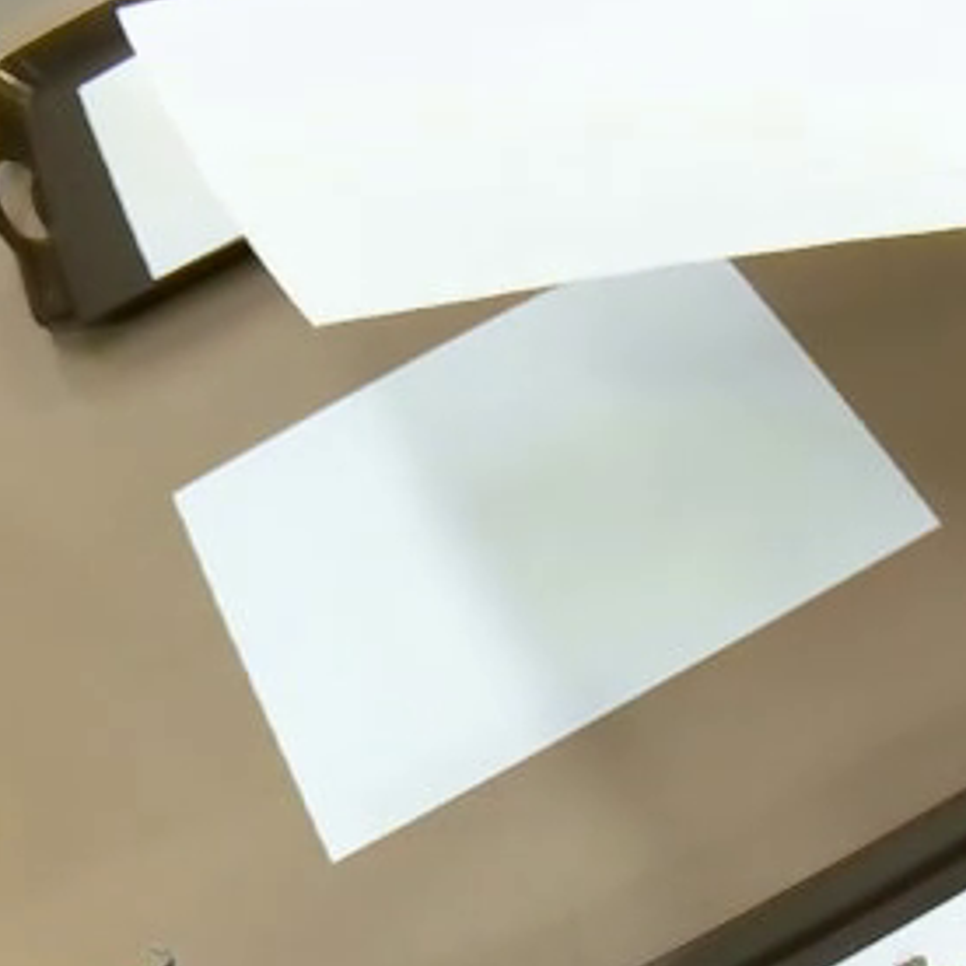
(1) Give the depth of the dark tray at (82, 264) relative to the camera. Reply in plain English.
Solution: The dark tray at (82, 264) sits 60.8 centimeters from the camera.
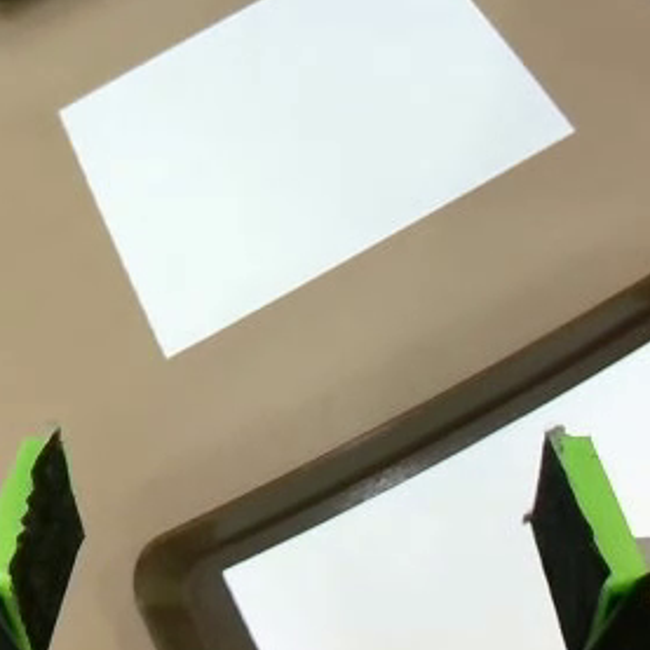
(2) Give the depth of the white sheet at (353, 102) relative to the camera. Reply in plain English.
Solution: The white sheet at (353, 102) sits 49.7 centimeters from the camera.
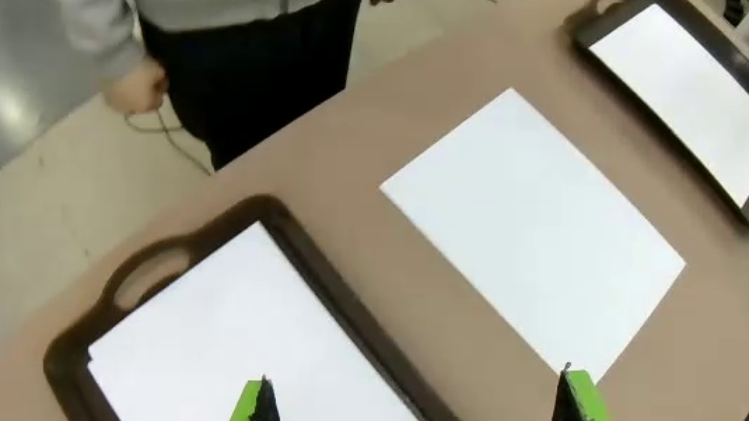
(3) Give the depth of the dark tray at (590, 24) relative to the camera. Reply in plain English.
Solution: The dark tray at (590, 24) sits 63.7 centimeters from the camera.
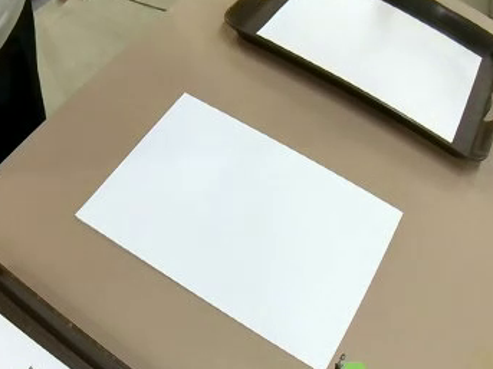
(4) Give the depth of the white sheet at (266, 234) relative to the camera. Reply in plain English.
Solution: The white sheet at (266, 234) sits 54.4 centimeters from the camera.
